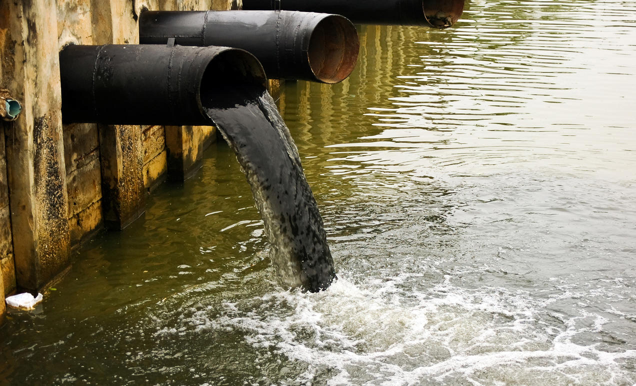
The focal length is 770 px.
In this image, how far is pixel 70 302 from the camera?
18.2 feet

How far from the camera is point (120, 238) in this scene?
673 cm

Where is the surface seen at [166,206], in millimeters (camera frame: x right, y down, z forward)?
(-1483, 129, 7551)

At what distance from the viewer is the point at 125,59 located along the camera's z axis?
5582 millimetres

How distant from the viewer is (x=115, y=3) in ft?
21.3

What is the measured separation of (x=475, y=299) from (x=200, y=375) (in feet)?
6.98

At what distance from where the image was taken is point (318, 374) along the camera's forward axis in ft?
15.4

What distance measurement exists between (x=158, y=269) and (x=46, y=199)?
1.11 m

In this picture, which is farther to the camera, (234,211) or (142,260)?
(234,211)

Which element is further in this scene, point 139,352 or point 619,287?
point 619,287

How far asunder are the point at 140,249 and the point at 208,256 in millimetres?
600

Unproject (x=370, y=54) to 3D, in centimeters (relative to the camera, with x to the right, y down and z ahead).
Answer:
(109, -290, 1614)

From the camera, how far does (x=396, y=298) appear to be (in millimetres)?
5637

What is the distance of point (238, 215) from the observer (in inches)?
291

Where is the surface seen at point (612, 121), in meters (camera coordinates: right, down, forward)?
(4.14, -1.01, 10.88)

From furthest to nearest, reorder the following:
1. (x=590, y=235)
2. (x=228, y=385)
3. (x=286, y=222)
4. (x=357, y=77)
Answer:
(x=357, y=77), (x=590, y=235), (x=286, y=222), (x=228, y=385)

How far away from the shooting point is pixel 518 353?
195 inches

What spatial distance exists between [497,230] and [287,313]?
2464mm

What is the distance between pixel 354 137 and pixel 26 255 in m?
5.54

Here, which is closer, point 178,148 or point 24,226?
point 24,226

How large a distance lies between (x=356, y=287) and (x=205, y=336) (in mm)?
1272

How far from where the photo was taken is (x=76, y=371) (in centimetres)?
472

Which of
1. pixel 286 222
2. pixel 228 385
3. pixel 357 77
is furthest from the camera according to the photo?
pixel 357 77
